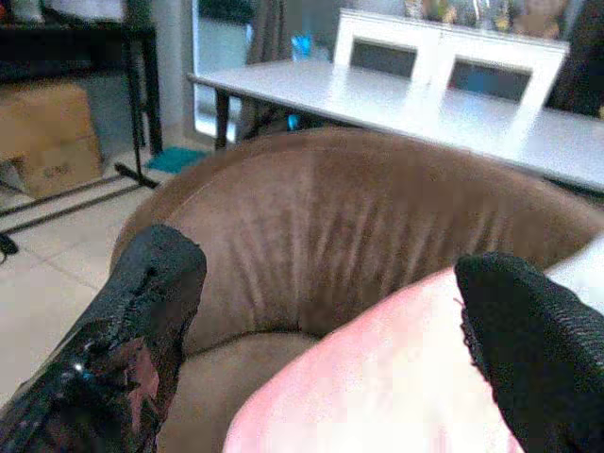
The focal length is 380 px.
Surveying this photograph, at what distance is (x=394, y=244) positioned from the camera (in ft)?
2.030

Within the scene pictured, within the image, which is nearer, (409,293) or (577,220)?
(409,293)

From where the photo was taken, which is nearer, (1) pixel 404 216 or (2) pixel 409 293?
(2) pixel 409 293

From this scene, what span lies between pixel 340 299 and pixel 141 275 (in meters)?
0.598

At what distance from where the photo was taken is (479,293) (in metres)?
0.092

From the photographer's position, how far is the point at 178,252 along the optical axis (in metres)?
0.090

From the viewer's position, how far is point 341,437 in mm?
310

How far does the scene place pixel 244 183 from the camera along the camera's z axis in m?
0.618

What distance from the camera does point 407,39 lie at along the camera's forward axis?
1233 millimetres

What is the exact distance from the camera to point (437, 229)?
602mm

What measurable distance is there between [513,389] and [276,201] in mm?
565

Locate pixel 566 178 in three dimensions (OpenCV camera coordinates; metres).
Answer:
(0.446, -0.076, 0.649)

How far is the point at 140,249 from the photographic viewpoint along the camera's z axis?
8.2 cm

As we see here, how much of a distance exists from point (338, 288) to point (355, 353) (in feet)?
0.942

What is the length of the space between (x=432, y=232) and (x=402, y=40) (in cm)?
89.1

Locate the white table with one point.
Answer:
(425, 109)

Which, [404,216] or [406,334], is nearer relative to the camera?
[406,334]

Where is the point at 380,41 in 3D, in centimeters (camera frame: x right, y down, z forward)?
(25.8, -60.7, 127.4)
